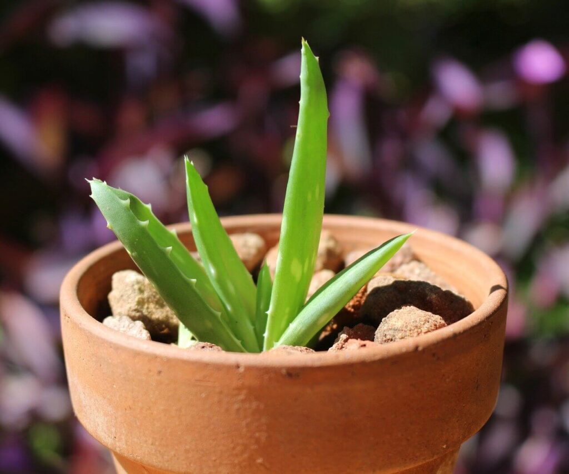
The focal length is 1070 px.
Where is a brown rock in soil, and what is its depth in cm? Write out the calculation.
Position in the image: (410, 295)
Endpoints: (366, 295), (471, 304)
Size in pixels = sqrt((471 - 366)^2 + (304 - 295)^2) = 105 px
True size: about 2.6 cm
Distance = focal length * true size / size in pixels = 1070 * 2.6 / 105 = 26.5 cm
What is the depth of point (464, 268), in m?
0.289
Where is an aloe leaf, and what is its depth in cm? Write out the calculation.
Position in the image: (300, 200)
Endpoints: (270, 347), (307, 44)
Size in pixels = sqrt((307 - 270)^2 + (347 - 44)^2) = 305 px
True size: about 7.4 cm
Distance = focal length * true size / size in pixels = 1070 * 7.4 / 305 = 26.0 cm
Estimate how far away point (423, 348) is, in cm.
23.1
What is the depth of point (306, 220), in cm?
26.0
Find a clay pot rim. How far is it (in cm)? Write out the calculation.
Position in the image: (281, 357)
Endpoints: (66, 313), (507, 295)
Size in pixels = sqrt((507 - 66)^2 + (313 - 295)^2) = 441 px
True size: about 9.8 cm
Distance = focal length * true size / size in pixels = 1070 * 9.8 / 441 = 23.8 cm
